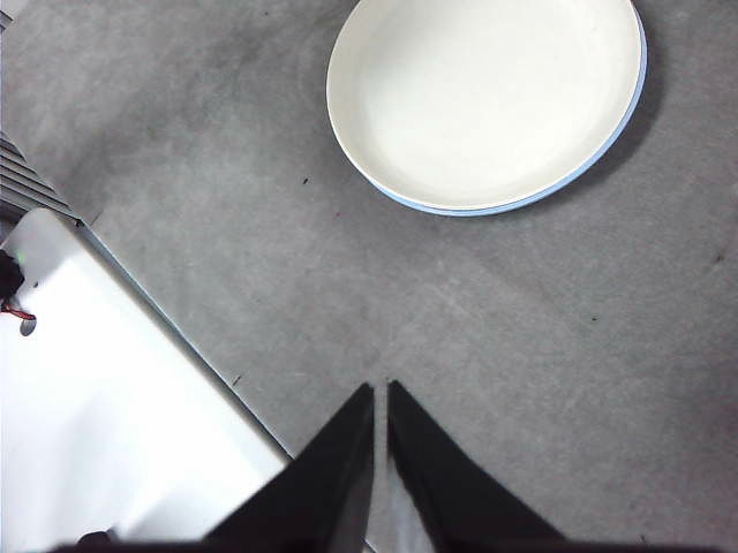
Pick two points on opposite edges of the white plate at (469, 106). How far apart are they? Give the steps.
Physical size ≈ 19.6 cm
Edge pixels: (329, 107), (633, 107)
Apparent size = 633 - 329 = 304 px
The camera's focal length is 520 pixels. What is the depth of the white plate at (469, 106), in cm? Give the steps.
Depth = focal length * physical size / apparent size = 520 * 19.6 / 304 = 33.5 cm
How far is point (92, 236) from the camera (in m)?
0.472
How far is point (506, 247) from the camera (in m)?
0.331
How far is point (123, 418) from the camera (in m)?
0.394
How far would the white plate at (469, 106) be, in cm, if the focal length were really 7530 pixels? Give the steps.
Depth = focal length * physical size / apparent size = 7530 * 19.6 / 304 = 485.5 cm
